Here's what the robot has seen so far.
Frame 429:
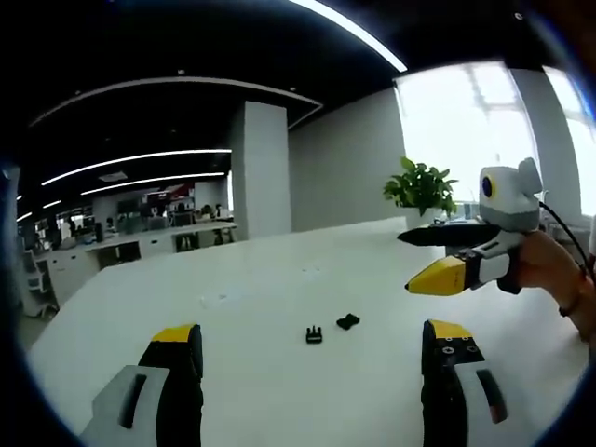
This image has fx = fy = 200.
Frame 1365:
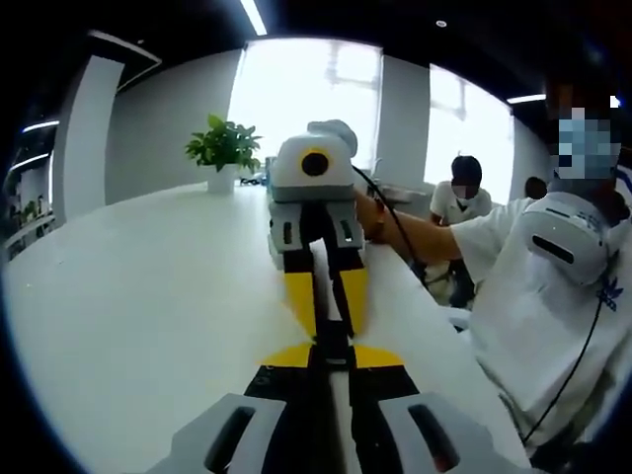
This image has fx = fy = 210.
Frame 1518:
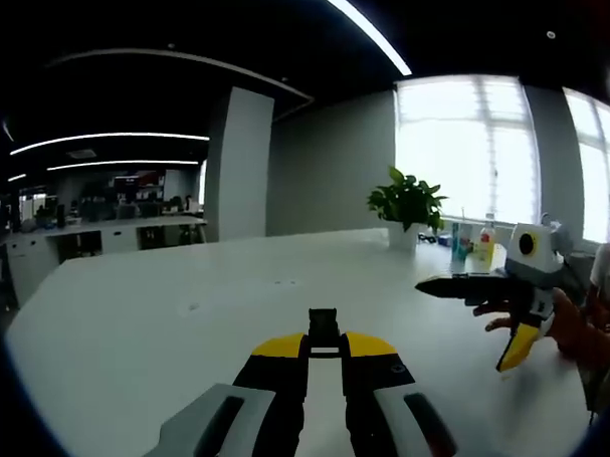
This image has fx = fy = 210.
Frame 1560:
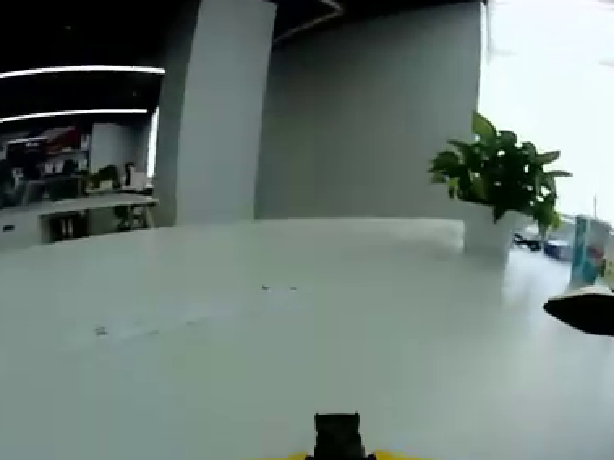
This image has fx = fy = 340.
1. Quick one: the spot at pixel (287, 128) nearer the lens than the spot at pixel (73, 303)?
no
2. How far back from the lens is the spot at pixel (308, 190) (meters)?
3.547 m
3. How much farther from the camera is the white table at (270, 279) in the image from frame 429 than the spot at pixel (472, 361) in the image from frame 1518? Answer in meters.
0.245 m
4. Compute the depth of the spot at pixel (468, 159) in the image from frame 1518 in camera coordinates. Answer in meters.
1.687 m
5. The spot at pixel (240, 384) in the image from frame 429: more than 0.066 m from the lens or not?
yes
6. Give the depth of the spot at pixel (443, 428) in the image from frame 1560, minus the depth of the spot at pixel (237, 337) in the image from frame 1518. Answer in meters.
-0.074 m
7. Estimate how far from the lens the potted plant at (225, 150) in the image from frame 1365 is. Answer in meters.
0.753 m
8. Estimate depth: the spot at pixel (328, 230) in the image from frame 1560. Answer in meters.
0.925 m
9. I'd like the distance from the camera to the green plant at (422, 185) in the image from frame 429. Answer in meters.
0.744 m
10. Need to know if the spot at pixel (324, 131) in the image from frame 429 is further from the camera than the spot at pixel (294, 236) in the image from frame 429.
yes
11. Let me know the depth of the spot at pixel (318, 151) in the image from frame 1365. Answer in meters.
0.165 m
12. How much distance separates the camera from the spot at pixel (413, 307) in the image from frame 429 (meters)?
0.254 m
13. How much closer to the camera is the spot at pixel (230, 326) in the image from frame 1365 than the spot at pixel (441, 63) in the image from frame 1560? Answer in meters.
2.264 m
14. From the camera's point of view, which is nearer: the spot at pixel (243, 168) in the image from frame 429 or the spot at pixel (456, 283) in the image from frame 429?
the spot at pixel (456, 283) in the image from frame 429
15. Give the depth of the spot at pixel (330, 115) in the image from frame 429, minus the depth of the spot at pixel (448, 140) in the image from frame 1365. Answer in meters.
1.006 m
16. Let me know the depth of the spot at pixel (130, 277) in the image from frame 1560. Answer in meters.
0.409 m
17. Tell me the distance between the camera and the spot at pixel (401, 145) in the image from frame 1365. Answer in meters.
2.120 m
